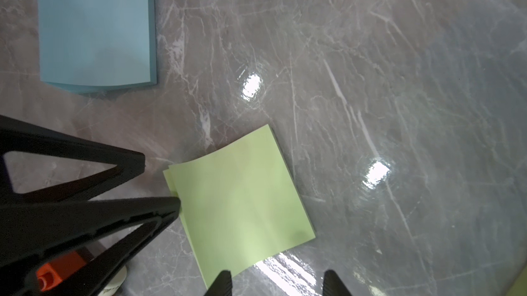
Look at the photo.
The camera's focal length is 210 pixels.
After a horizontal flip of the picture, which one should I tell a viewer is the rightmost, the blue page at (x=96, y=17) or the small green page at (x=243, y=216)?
the blue page
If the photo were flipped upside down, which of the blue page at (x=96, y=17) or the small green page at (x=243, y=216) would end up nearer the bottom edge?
the blue page
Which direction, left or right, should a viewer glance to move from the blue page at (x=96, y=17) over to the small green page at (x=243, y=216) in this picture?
right
